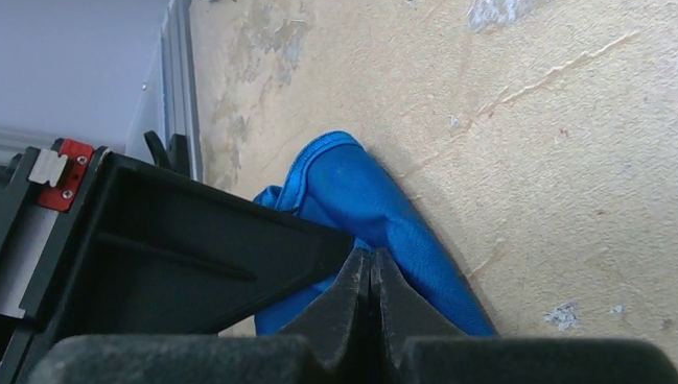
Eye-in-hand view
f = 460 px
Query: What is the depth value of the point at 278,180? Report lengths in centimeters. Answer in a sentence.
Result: The distance from the camera to the point at 278,180 is 24.2 cm.
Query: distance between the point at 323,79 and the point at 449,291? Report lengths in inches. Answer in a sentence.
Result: The point at 323,79 and the point at 449,291 are 5.0 in apart.
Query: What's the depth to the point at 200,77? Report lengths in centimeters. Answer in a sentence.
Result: The distance from the camera to the point at 200,77 is 40.4 cm.
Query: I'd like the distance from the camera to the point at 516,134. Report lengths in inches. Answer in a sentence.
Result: From the lens, the point at 516,134 is about 4.6 in away.
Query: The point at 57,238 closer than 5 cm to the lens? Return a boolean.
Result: False
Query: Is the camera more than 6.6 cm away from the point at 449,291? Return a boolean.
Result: True
